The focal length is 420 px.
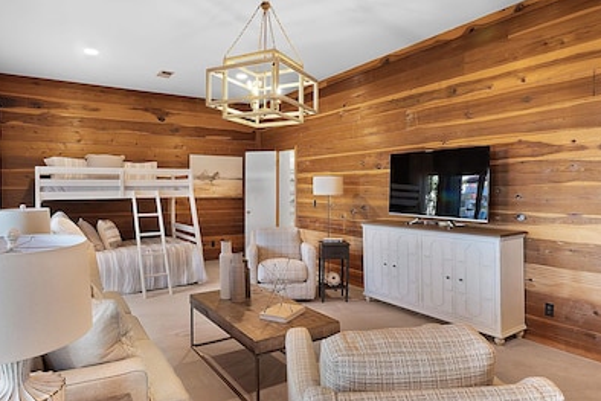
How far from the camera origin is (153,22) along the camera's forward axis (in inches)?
146

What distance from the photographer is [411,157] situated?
4495mm

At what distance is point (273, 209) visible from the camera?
699cm

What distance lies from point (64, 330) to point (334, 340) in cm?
77

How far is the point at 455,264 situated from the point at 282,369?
5.80 ft

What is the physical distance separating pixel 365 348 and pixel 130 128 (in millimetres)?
5936

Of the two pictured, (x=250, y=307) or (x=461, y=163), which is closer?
(x=250, y=307)

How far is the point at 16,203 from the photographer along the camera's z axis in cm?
557

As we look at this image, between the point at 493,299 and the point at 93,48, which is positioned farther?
the point at 93,48

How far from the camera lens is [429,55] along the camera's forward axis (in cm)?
443

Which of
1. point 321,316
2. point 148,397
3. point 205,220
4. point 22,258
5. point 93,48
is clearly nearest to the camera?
point 22,258

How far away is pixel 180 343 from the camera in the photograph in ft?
11.2

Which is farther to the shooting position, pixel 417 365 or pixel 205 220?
pixel 205 220

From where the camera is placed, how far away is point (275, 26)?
12.5 ft

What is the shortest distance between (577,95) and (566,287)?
4.91ft

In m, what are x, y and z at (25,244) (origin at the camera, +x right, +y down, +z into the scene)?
(-0.82, 0.13, 1.22)

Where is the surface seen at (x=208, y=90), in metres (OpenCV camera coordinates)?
(-0.62, -0.74, 2.76)

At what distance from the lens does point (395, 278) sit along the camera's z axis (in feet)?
14.1

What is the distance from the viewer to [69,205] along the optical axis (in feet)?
19.1

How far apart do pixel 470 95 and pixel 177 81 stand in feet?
12.7

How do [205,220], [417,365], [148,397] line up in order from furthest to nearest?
[205,220] > [148,397] > [417,365]

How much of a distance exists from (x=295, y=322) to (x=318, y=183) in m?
2.71

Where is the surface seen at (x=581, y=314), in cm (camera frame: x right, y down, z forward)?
(213, 87, 323)
